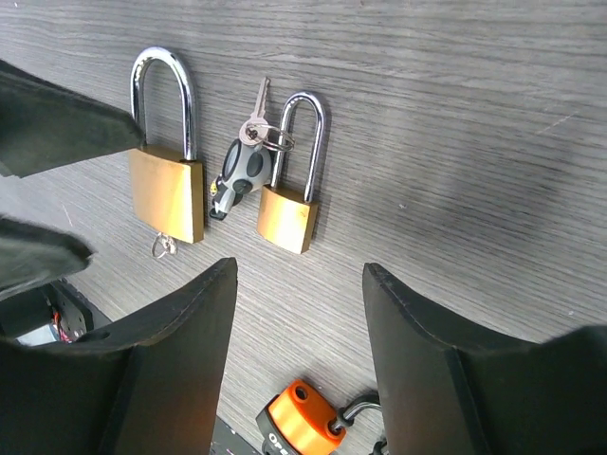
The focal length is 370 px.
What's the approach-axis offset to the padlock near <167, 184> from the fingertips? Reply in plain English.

For the fingertips to be even with the padlock near <167, 184>, the arm must advance 7.9 centimetres.

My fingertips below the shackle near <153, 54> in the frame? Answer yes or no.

Yes.

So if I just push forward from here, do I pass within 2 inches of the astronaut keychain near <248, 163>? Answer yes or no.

Yes.

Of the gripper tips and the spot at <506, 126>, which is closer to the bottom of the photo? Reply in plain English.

The gripper tips are closer to the bottom edge than the spot at <506, 126>.

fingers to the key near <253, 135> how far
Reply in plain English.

Right now, the key near <253, 135> is 6.5 centimetres from the gripper tips.

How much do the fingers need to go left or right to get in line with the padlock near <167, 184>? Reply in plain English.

Seen from the wrist camera, the padlock near <167, 184> is offset from the fingertips by 8.0 centimetres to the left.

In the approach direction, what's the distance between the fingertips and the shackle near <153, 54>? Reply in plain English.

In the pointing direction, the distance still to close between the jaws and the shackle near <153, 54> is 12.4 centimetres.

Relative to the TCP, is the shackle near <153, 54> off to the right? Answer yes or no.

No.

